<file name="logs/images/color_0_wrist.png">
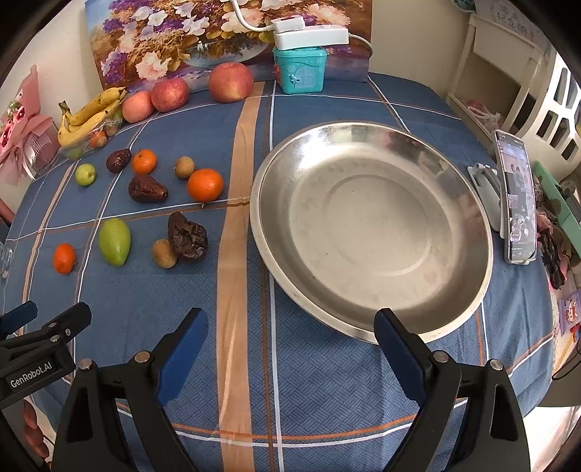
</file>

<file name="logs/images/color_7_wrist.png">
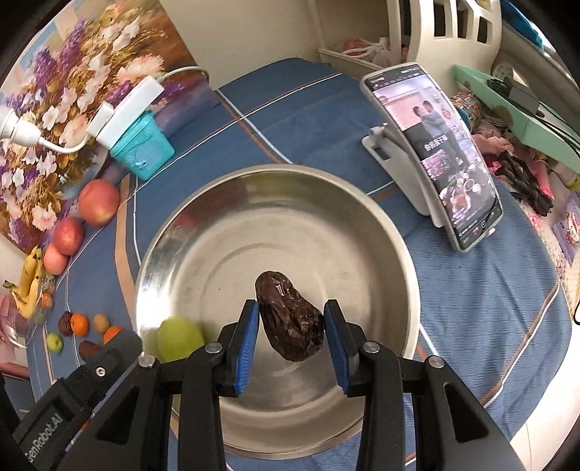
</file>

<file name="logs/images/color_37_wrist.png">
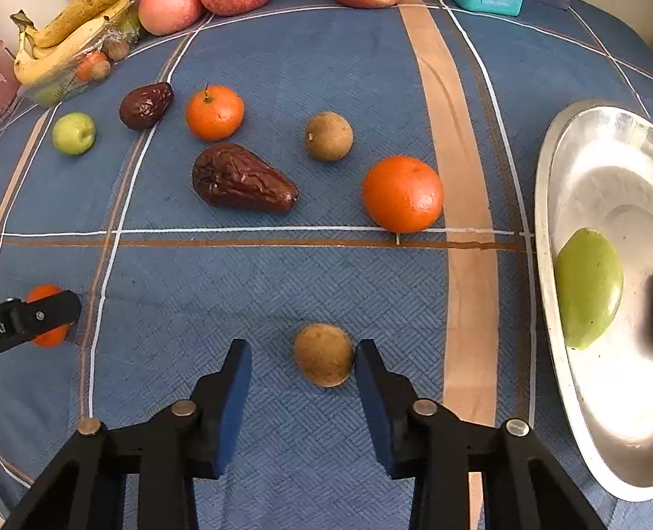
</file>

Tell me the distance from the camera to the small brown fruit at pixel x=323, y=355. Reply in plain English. Looking through the camera, the small brown fruit at pixel x=323, y=355 is about 4.7in away.
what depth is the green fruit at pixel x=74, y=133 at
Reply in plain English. From the lens, the green fruit at pixel x=74, y=133 is about 7.3in away.
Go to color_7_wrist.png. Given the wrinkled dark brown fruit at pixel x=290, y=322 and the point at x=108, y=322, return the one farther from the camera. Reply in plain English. Seen from the camera, of the wrinkled dark brown fruit at pixel x=290, y=322 and the point at x=108, y=322 the further one is the point at x=108, y=322.
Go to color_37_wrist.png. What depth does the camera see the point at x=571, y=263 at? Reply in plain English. The distance between the lens and the point at x=571, y=263 is 4.3in.
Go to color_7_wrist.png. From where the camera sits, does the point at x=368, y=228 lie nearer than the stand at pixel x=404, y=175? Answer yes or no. yes
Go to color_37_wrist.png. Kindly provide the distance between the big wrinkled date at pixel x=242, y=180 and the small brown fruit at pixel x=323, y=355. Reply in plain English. In the real scene, the big wrinkled date at pixel x=242, y=180 and the small brown fruit at pixel x=323, y=355 are separated by 3.4in, point to point.
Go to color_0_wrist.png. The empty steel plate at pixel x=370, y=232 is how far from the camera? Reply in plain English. The camera's distance to the empty steel plate at pixel x=370, y=232 comes out to 7.6in.
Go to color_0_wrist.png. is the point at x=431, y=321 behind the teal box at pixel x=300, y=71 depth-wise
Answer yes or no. no
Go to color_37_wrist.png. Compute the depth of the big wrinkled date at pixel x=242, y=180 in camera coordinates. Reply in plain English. The range from the camera to the big wrinkled date at pixel x=242, y=180 is 5.6in.
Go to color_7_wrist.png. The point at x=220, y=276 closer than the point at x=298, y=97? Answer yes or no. yes
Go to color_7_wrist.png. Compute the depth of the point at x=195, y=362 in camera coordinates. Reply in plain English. The point at x=195, y=362 is at a depth of 2.7in.
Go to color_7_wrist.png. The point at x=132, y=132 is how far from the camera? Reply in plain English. Measured from the camera, the point at x=132, y=132 is 8.6in away.
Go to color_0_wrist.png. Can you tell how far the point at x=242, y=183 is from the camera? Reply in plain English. The point at x=242, y=183 appears at a camera distance of 8.7in.
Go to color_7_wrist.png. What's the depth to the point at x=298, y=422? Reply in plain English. Seen from the camera, the point at x=298, y=422 lies at a depth of 5.0in.
